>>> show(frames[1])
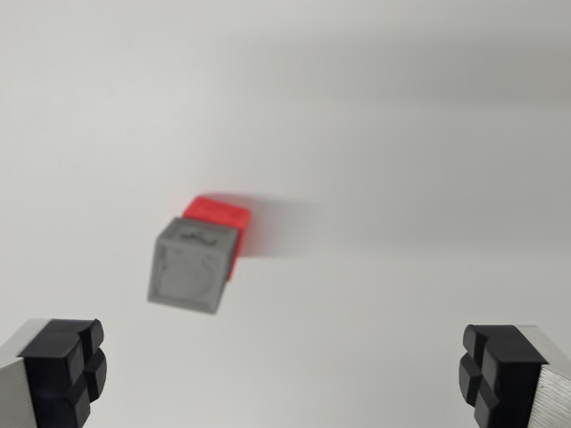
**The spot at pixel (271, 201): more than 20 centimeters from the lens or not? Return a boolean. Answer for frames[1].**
True

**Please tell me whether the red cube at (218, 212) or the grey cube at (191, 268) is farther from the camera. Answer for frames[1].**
The red cube

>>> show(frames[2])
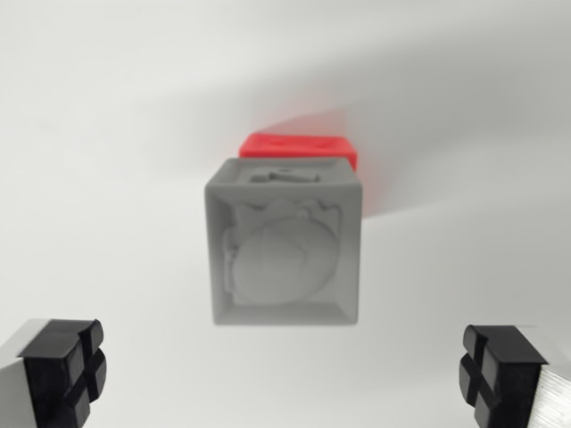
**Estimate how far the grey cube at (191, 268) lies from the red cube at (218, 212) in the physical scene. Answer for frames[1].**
8.3 centimeters

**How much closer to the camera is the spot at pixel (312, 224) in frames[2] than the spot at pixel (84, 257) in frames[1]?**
29.7 centimeters

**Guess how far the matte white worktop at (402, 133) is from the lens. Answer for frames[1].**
41.3 centimeters

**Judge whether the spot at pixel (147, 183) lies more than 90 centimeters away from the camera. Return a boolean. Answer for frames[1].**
False

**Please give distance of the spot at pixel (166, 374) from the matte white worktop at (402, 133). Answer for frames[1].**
35.6 centimeters

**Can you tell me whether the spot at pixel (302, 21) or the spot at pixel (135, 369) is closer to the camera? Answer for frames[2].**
The spot at pixel (302, 21)

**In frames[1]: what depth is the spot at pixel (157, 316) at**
47.8 centimeters

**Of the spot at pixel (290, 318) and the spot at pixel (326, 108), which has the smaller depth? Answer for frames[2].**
The spot at pixel (290, 318)

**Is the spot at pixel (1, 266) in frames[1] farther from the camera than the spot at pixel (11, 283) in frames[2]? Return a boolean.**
True

